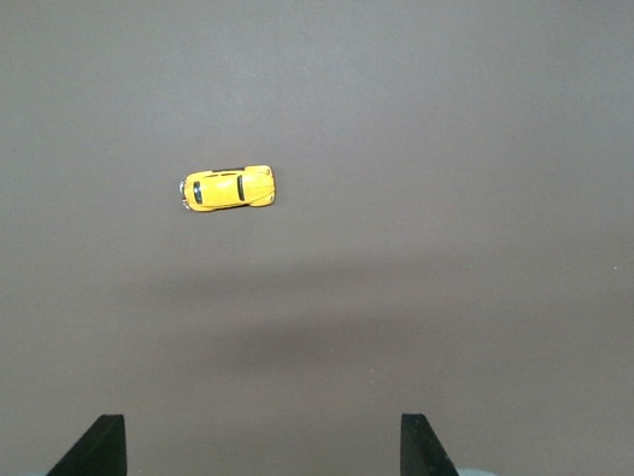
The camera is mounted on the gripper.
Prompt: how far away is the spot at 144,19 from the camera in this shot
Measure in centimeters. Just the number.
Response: 51.8

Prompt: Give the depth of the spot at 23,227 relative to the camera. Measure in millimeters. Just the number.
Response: 545

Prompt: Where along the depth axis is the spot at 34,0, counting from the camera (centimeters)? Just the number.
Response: 50.5

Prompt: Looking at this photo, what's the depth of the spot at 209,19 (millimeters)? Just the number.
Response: 524

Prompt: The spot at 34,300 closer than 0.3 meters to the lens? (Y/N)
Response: N

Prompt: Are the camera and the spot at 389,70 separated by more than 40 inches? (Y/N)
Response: N

